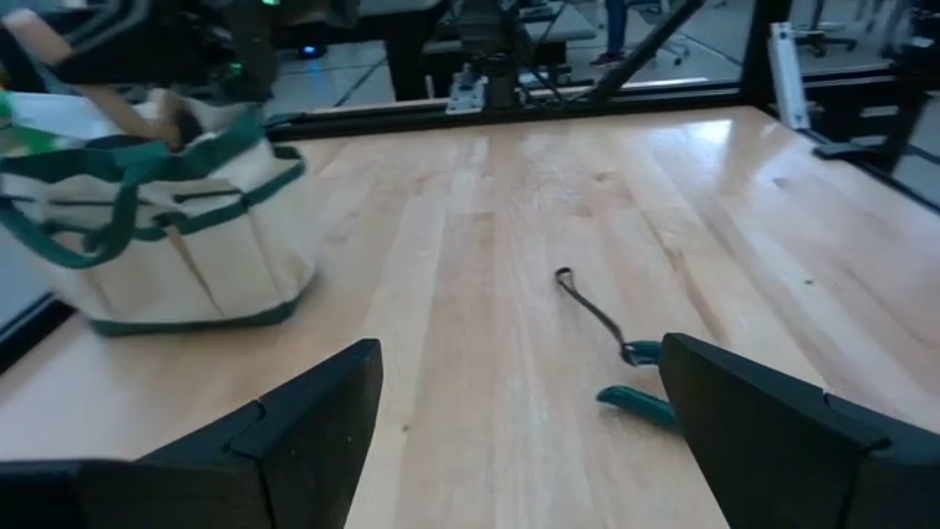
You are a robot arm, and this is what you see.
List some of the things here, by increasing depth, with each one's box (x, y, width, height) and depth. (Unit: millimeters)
1. green handled pruning shears: [555, 267, 124, 165], 247 mm
2. white green tool bag: [0, 100, 314, 235], 274 mm
3. office chair: [795, 0, 63, 57], 3637 mm

